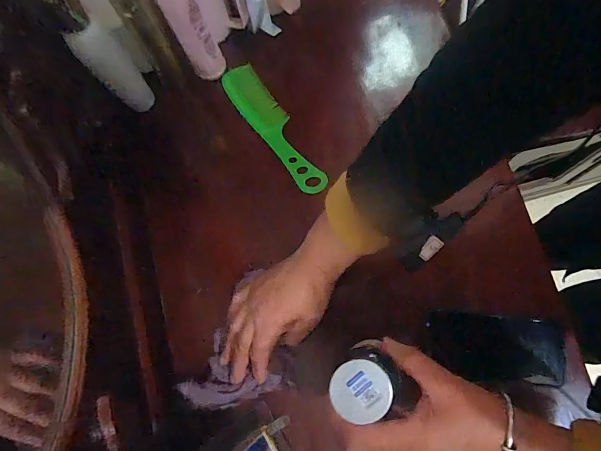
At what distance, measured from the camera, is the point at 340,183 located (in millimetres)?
367

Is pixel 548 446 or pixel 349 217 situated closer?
pixel 548 446

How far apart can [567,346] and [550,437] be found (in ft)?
0.64

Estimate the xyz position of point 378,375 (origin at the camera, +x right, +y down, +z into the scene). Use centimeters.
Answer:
(5.9, 11.2, 25.8)

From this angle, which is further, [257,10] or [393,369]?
[257,10]

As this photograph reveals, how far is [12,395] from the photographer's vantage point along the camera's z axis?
1.307ft

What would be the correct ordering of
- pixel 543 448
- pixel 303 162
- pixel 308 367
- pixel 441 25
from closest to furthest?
pixel 543 448 < pixel 308 367 < pixel 303 162 < pixel 441 25

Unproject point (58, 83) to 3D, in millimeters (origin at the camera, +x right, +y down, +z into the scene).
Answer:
(-262, -156, 450)

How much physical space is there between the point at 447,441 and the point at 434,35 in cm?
78.0

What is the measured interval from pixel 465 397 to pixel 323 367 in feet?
0.68

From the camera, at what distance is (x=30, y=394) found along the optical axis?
1.327 ft

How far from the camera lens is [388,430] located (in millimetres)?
256

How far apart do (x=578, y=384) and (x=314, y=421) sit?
30.7cm

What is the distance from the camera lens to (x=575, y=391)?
36.6 cm

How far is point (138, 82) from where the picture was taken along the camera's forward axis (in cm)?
50.1

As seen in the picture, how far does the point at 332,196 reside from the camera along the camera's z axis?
1.207 ft

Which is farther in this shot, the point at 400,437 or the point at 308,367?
the point at 308,367

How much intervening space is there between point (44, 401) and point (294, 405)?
262 mm

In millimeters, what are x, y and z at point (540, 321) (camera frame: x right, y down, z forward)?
(298, 118, 409)

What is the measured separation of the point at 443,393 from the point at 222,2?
0.52m

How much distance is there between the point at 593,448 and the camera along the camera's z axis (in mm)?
229

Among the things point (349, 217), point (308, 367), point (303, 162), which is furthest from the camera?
point (303, 162)

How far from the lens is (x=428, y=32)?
761mm
